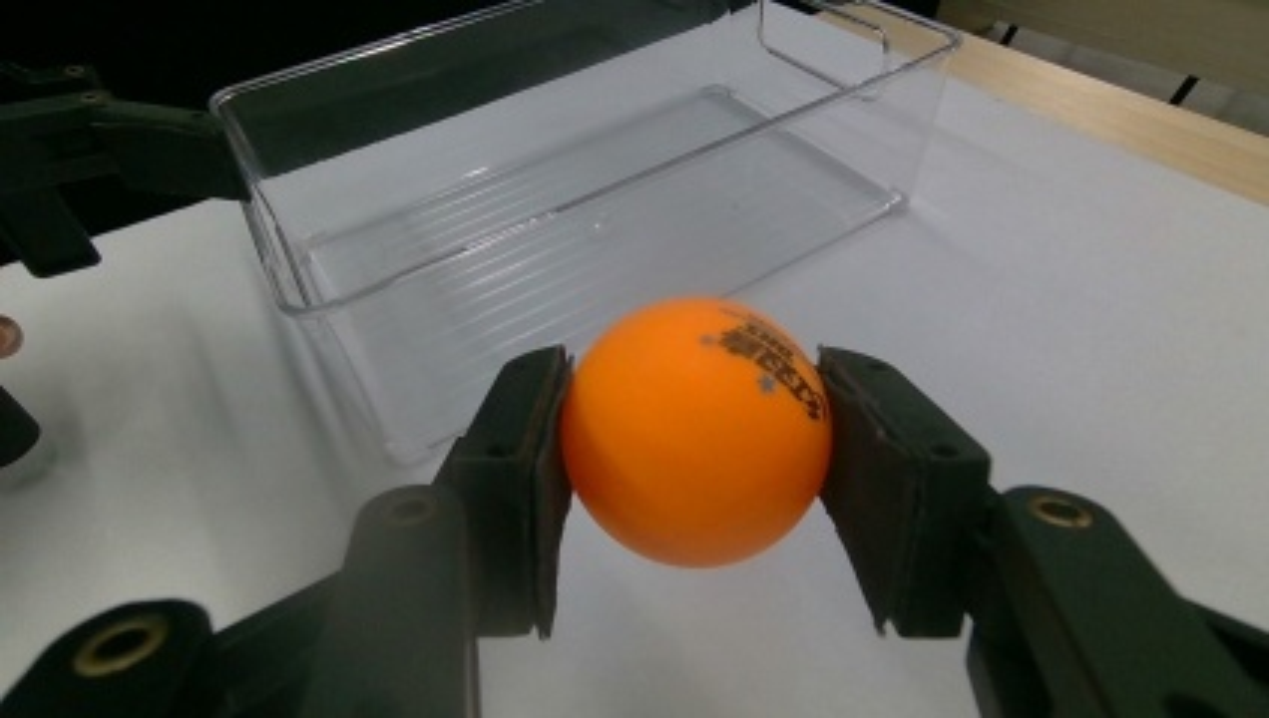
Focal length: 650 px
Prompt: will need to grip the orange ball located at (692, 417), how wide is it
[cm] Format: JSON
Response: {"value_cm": 3.5}

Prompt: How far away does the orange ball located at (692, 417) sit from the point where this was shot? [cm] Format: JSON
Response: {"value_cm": 7.8}

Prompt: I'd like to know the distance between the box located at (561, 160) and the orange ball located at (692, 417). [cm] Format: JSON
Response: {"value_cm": 29.5}

